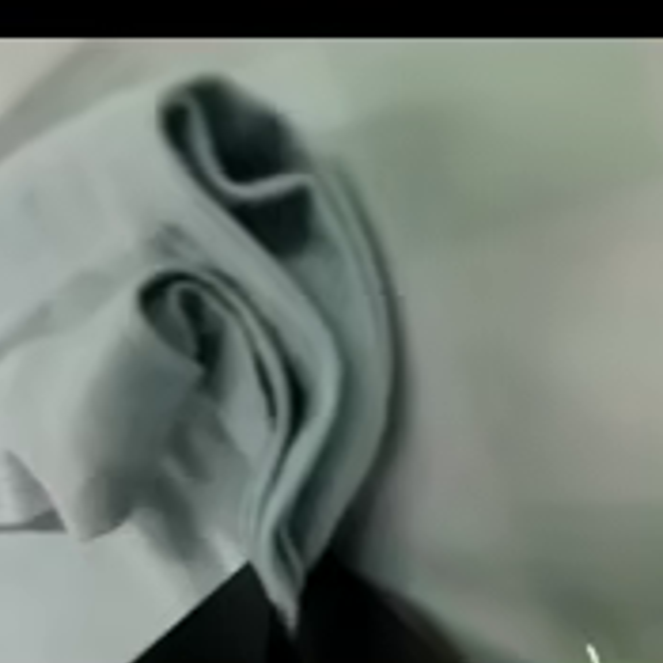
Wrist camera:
please estimate depth for pixel (592, 161)

11.4 cm.

I want to know how far pixel (592, 161) is from pixel (456, 335).

3.4 cm.

is pixel (456, 335) further away than 6 cm from cam
True or false?

True.

Measure the straight-line distance from pixel (555, 161) to pixel (524, 316).

2.3 cm.

